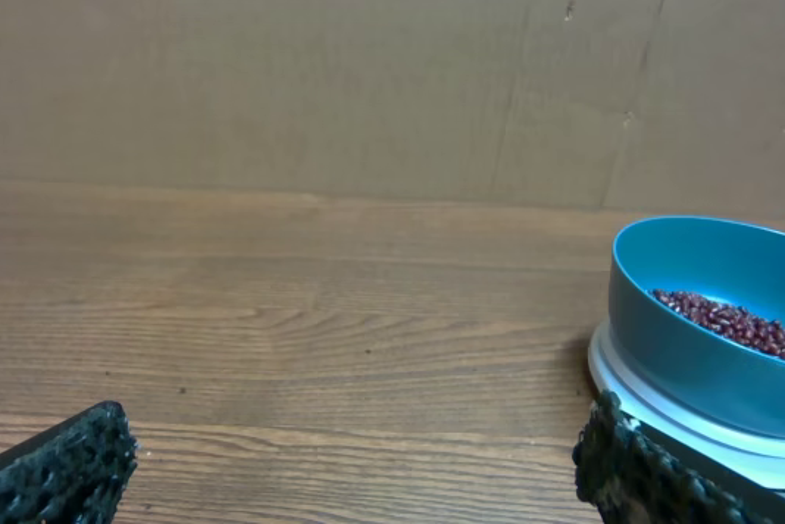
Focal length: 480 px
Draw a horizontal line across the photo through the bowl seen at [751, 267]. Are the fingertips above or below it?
below
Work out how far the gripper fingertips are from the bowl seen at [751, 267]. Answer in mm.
378
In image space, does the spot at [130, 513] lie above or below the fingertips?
below
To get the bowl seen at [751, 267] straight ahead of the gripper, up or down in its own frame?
down
